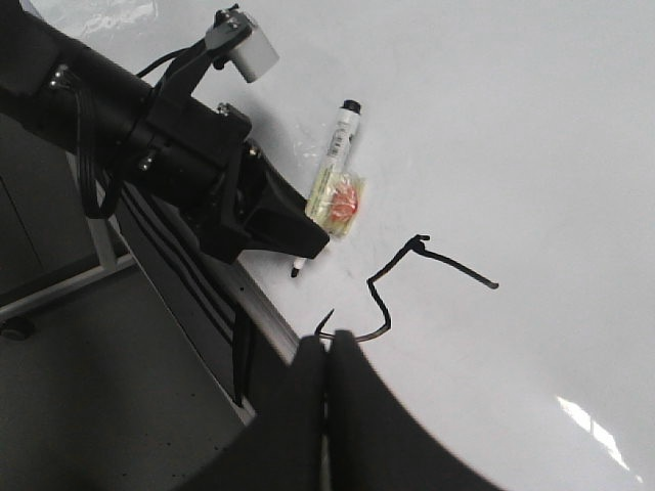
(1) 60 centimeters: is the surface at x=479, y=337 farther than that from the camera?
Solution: No.
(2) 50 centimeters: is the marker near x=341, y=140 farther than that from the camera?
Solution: No.
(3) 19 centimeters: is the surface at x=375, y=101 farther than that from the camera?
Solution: Yes.
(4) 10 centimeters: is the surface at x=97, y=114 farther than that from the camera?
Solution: Yes.
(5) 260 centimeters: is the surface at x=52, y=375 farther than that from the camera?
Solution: No.
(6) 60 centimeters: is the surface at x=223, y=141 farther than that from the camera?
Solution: No.
